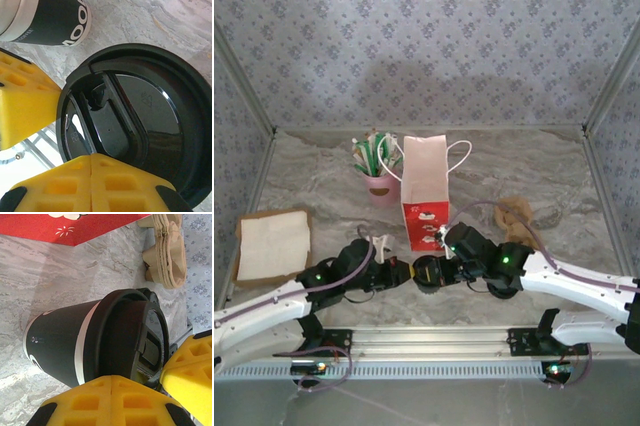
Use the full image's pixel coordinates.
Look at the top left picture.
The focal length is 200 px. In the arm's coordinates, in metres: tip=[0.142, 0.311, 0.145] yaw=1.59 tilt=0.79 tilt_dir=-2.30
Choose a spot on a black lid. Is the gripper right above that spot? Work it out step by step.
Black lid: at (140, 118)
Spot straight below the gripper: (169, 129)
Gap right in the picture ≈ 0.019 m (measured in the arm's xy plane; from this camera angle, the point appears left of the landing spot)
Gap up in the picture ≈ 0.021 m
Picture right, in the arm's axes = (cos(yaw), sin(yaw)) = (cos(1.59), sin(1.59)) = (-0.019, 1.000)
Picture up, in the arm's axes = (-sin(yaw), cos(yaw)) = (-1.000, -0.019)
Move = gap right × picture right + gap up × picture up = 0.019 × (-0.019, 1.000) + 0.021 × (-1.000, -0.019) = (-0.021, 0.019) m
Goal = tip + move = (0.142, 0.311) + (-0.021, 0.019) = (0.121, 0.330) m
Distance to move = √((-0.021)² + 0.019²) = 0.028 m
Lined up (within 0.02 m)? 0.028 ≥ 0.02, so no
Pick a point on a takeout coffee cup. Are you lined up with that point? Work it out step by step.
Takeout coffee cup: at (20, 9)
Spot straight below the gripper: (169, 129)
Gap right in the picture ≈ -0.077 m
Gap up in the picture ≈ 0.102 m
Picture right, in the arm's axes = (cos(yaw), sin(yaw)) = (cos(1.59), sin(1.59)) = (-0.019, 1.000)
Picture up, in the arm's axes = (-sin(yaw), cos(yaw)) = (-1.000, -0.019)
Move = gap right × picture right + gap up × picture up = -0.077 × (-0.019, 1.000) + 0.102 × (-1.000, -0.019) = (-0.101, -0.079) m
Goal = tip + move = (0.142, 0.311) + (-0.101, -0.079) = (0.041, 0.232) m
Distance to move = √((-0.101)² + (-0.079)²) = 0.128 m
Lined up (within 0.02 m)? 0.128 ≥ 0.02, so no
